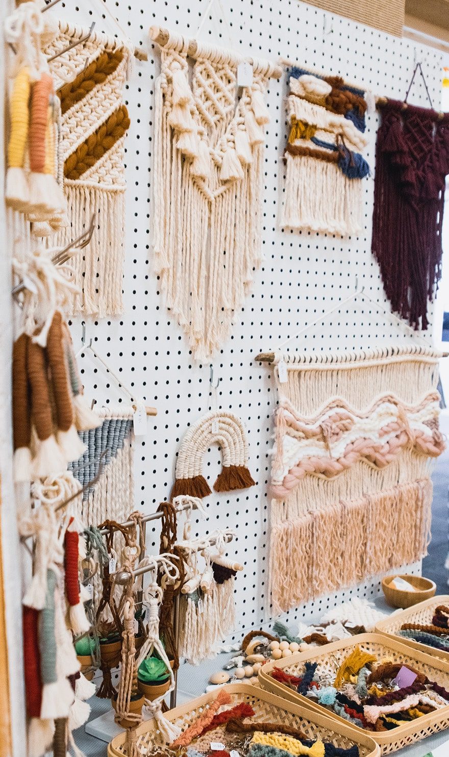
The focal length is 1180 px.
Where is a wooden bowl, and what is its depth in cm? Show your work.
Position in the image: (408, 596)
Opposite edges: (384, 593), (436, 588)
Size in the image = √((436 − 384)² + (593 − 588)²) = 52 px
Physical size ≈ 13.5 cm
Distance from the camera = focal length × physical size ÷ size in the image = 1180 × 13.5 ÷ 52 = 306.3 cm
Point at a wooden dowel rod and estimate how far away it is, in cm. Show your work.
Position in the image: (194, 45)
Opposite edges: (150, 33), (281, 73)
Size in the image = √((281 − 150)² + (73 − 33)²) = 137 px
Physical size ≈ 27.2 cm
Distance from the camera = focal length × physical size ÷ size in the image = 1180 × 27.2 ÷ 137 = 234.3 cm
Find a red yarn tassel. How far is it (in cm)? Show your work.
Position in the image: (32, 661)
Opposite edges: (29, 607), (34, 717)
Size in the image = √((34 − 29)² + (717 − 607)²) = 110 px
Physical size ≈ 15.2 cm
Distance from the camera = focal length × physical size ÷ size in the image = 1180 × 15.2 ÷ 110 = 163.1 cm
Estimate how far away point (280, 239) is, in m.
2.735
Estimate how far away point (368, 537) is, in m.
3.063
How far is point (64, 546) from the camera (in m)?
1.721
